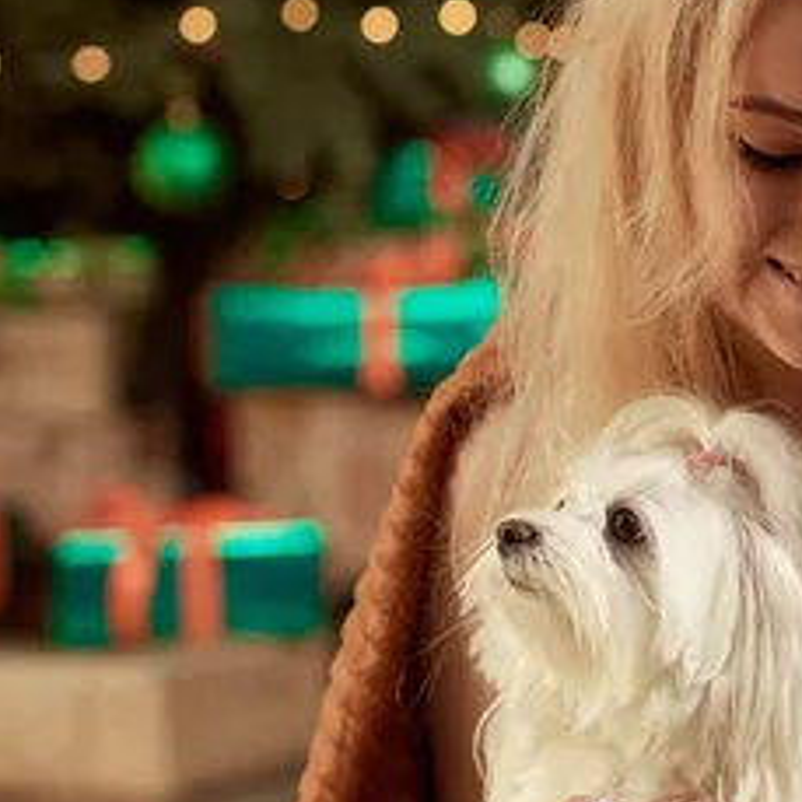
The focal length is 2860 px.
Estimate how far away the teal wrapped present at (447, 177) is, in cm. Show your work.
Opposite edges: (371, 191), (505, 167)
True size ~ 24.9 cm
Size in the image = sqrt((505 - 371)**2 + (191 - 167)**2) = 136 px
Depth = focal length * true size / size in the image = 2860 * 24.9 / 136 = 523.6 cm
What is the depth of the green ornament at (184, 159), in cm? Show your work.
Opposite edges: (129, 165), (229, 165)
True size ~ 17.6 cm
Size in the image = 229 - 129 = 100 px
Depth = focal length * true size / size in the image = 2860 * 17.6 / 100 = 503.4 cm
